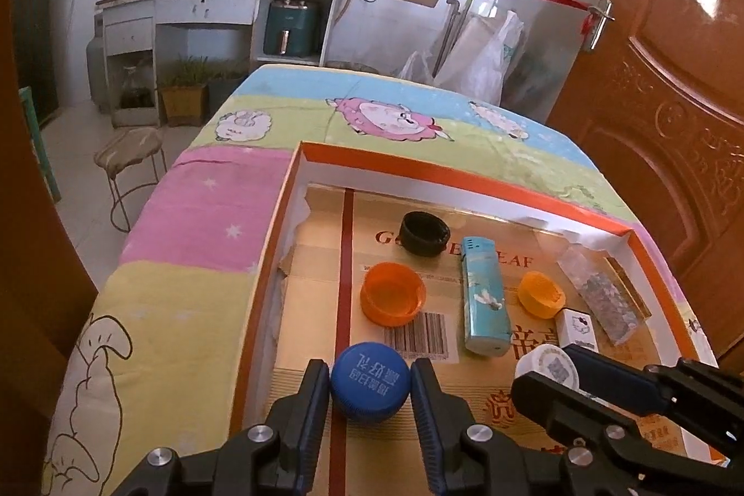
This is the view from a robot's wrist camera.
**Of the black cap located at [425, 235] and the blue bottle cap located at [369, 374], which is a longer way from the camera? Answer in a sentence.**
That would be the black cap.

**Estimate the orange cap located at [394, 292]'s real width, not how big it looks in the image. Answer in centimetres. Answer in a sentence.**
That'd be about 3.0 centimeters.

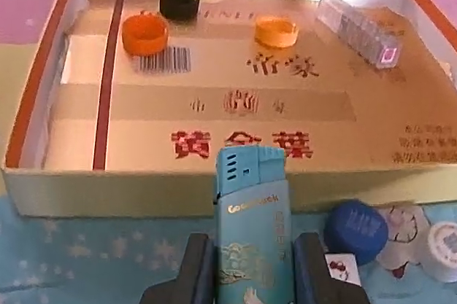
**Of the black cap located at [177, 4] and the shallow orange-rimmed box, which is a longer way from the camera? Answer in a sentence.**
That would be the black cap.

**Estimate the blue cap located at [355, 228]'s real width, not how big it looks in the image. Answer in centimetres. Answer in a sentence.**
That'd be about 3.0 centimeters.

